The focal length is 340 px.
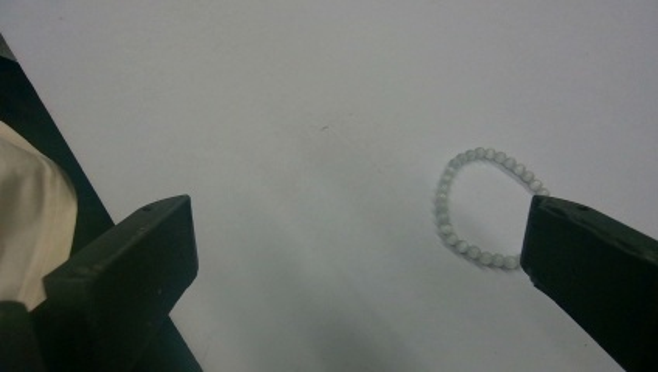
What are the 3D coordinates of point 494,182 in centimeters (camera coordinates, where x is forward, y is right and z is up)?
(18.2, 9.0, 0.2)

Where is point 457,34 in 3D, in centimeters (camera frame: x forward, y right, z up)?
(23.8, 9.1, 10.7)

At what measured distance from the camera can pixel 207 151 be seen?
0.193 m

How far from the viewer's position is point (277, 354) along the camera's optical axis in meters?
0.144

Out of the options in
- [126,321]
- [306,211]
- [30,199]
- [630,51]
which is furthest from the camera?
[630,51]

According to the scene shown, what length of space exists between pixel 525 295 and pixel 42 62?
1.062 feet

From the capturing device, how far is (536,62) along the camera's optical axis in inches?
8.84

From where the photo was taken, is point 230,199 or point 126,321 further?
point 230,199

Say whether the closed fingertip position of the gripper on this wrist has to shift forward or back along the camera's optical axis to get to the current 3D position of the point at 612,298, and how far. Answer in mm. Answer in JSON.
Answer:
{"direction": "back", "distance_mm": 44}

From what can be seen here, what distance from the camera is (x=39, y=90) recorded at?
216 mm

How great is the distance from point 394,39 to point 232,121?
127 millimetres

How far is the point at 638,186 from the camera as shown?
0.181 meters

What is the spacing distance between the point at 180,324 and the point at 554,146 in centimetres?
21.8

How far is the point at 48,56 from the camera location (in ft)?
0.758

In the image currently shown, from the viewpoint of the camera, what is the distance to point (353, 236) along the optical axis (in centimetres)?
16.8

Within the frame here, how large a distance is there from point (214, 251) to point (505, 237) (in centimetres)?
14.4

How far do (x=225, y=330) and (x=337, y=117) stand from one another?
0.130m

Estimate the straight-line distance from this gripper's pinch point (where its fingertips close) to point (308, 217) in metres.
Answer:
0.065

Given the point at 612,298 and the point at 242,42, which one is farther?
the point at 242,42

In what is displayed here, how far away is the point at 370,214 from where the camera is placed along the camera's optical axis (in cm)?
17.4

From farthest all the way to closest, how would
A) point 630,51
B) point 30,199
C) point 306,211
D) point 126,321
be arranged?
point 630,51 > point 30,199 > point 306,211 > point 126,321

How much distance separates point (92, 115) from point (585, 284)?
25.0cm

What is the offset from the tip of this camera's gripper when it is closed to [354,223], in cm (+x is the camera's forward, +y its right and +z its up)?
(5.9, 0.4, -1.3)

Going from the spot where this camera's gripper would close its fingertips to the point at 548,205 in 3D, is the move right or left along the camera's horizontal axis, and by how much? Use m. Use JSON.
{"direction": "right", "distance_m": 0.047}

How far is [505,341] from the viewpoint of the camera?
14.6 cm

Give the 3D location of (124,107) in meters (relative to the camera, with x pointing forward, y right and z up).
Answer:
(0.208, -0.127, 0.048)

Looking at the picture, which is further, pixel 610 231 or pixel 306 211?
pixel 306 211
